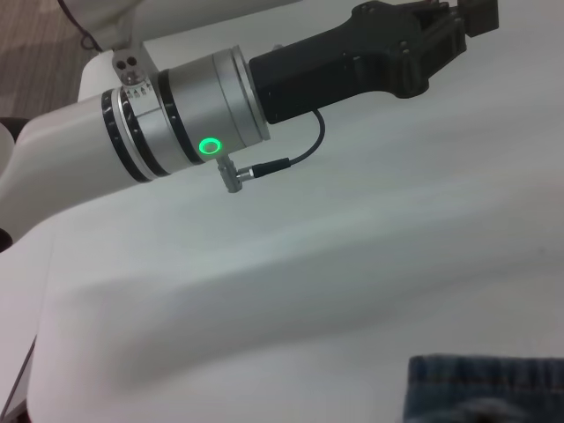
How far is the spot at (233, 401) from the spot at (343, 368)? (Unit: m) Approx. 0.071 meters
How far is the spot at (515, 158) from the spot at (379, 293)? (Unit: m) Approx. 0.146 meters
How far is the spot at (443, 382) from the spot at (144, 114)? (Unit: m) Approx. 0.224 meters
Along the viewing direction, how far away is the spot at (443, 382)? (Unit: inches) Approx. 12.2 inches
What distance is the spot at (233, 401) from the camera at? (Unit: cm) Approx. 33.1 centimeters
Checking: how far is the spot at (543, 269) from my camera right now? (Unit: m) Approx. 0.335 meters
